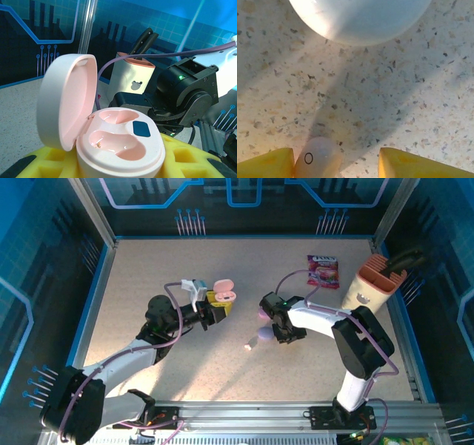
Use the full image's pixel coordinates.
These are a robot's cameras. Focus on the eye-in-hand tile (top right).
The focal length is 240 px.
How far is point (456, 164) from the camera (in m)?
0.122
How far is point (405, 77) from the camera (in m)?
0.100
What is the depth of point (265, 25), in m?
0.081
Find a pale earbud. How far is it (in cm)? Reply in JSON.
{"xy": [317, 164], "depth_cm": 8.3}
